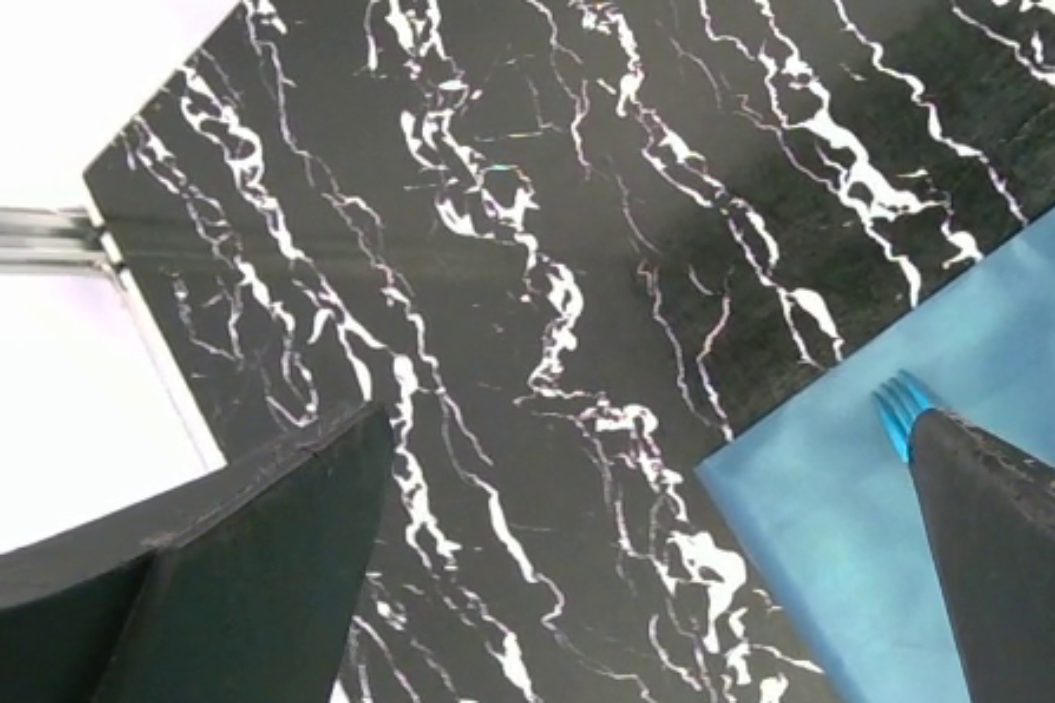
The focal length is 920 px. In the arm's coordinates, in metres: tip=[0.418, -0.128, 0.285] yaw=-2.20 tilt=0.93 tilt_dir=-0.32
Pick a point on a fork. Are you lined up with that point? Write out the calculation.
Fork: pixel (902, 397)
Going straight down, the gripper lands at: (885, 362)
Error right in the image ≈ 0.008 m
Error up in the image ≈ -0.014 m
Image right, in the arm's axes = (cos(yaw), sin(yaw)) = (cos(-2.20), sin(-2.20)) = (-0.589, -0.808)
Image up, in the arm's axes = (-sin(yaw), cos(yaw)) = (0.808, -0.589)
Move = error right × image right + error up × image up = 0.008 × (-0.589, -0.808) + (-0.014) × (0.808, -0.589) = (-0.016, 0.002) m
Goal = tip + move = (0.418, -0.128) + (-0.016, 0.002) = (0.402, -0.126) m
Length of the move = √((-0.016)² + 0.002²) = 0.016 m
Lined up (within 0.02 m)? 0.016 < 0.02, so yes
